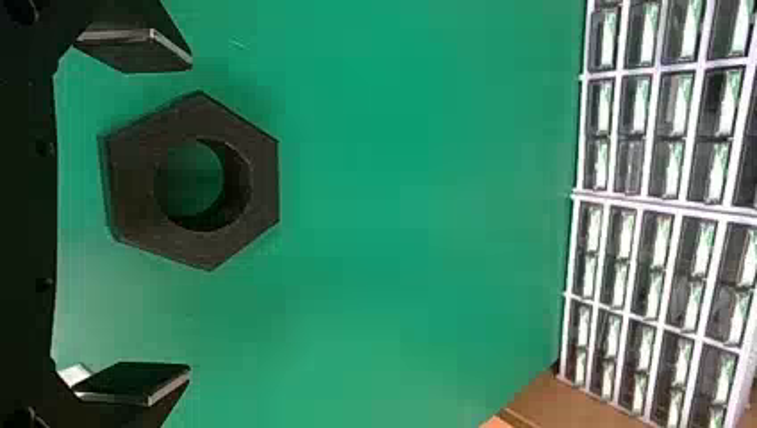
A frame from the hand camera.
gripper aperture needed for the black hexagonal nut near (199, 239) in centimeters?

8.6 cm.

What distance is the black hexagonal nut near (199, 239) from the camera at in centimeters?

21.0 cm.

